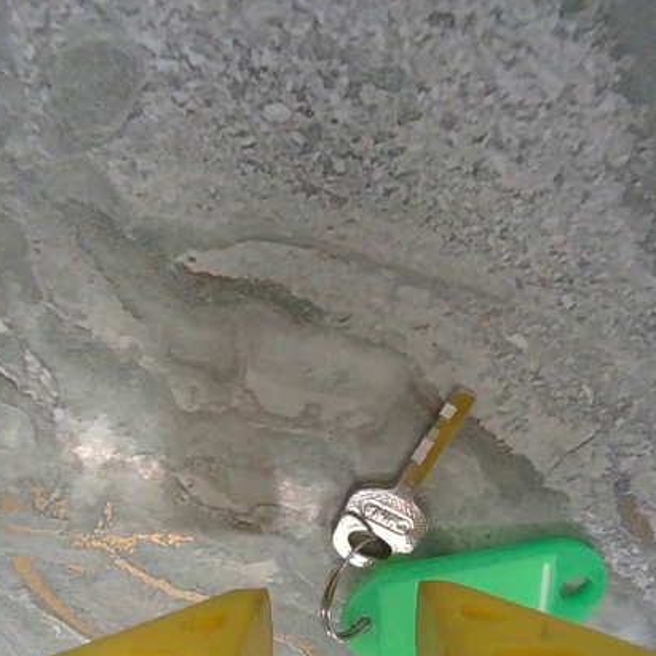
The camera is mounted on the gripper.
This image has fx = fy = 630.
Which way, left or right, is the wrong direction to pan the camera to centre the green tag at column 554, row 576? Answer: left
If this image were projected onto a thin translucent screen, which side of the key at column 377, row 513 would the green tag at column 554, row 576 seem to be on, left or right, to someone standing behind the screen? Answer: left
